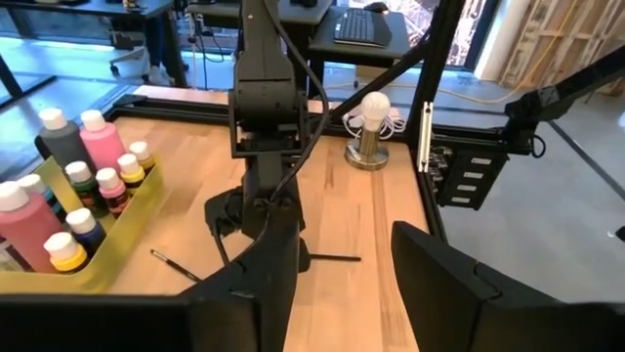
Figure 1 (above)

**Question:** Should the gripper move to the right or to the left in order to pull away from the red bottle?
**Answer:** right

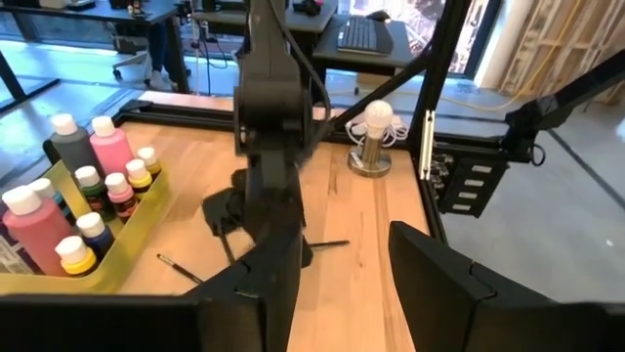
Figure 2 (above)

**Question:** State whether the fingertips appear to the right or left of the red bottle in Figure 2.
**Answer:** right

